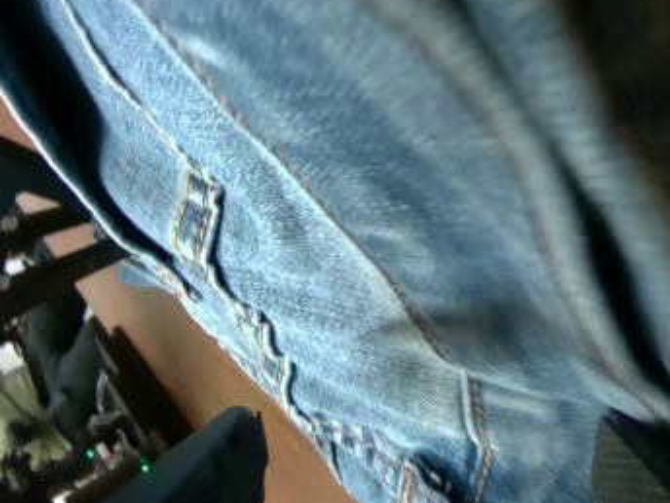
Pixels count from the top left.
the point at 637,170 distance from viewpoint: 7.1 cm
the point at 637,170 / the point at 88,398 distance: 53.7 cm
the point at 647,172 vs the point at 88,398 nearer: The point at 647,172
range offset the point at 491,381 behind the point at 620,480: 2.9 cm
the point at 647,172 → the point at 604,420 length: 3.8 cm
